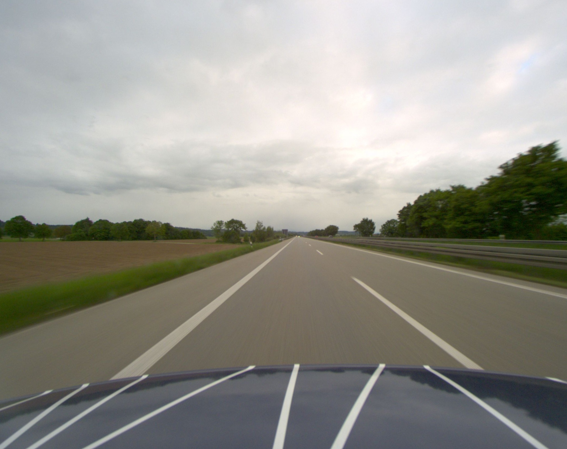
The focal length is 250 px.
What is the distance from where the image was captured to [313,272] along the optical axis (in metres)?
11.0

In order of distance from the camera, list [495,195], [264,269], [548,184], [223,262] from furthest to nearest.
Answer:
[495,195]
[548,184]
[223,262]
[264,269]

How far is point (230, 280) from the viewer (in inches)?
386

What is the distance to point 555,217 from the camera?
3187 cm

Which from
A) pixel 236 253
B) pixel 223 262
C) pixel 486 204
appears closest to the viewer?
pixel 223 262

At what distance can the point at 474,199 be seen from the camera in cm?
3928

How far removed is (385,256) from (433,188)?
45002mm

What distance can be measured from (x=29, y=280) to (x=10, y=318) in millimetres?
25049

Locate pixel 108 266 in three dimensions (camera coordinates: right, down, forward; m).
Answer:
(-21.75, 5.33, 32.86)

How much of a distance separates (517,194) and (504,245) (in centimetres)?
609

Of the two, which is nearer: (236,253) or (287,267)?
(287,267)

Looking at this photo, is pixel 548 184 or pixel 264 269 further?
pixel 548 184

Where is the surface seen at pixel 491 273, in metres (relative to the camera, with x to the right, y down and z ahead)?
(7.87, 1.83, 9.00)

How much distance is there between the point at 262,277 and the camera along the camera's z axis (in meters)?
10.4

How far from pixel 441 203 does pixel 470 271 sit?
145 ft

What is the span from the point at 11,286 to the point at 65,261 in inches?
895

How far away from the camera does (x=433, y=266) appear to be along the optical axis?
1106cm

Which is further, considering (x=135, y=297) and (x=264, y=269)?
(x=264, y=269)

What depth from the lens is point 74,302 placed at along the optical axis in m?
6.25

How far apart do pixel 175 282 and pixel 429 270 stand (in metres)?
10.3

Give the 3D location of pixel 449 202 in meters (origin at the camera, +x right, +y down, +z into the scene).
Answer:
(32.24, -4.10, 47.37)

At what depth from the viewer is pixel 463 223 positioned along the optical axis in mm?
40390

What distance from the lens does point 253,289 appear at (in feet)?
26.4
